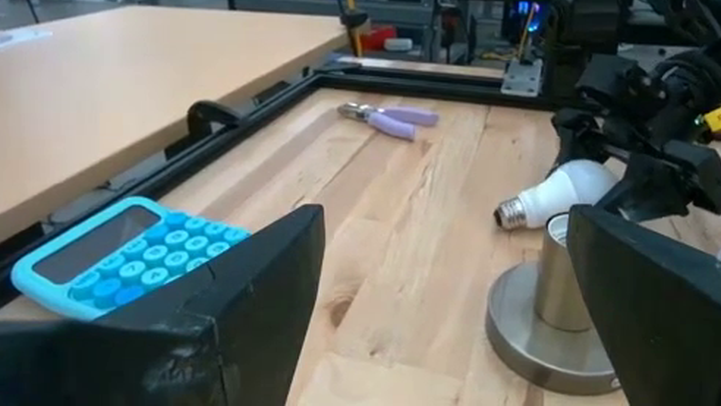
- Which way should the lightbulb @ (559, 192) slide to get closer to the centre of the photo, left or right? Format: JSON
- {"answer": "left"}
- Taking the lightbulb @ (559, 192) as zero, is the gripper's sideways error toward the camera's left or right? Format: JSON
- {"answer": "left"}
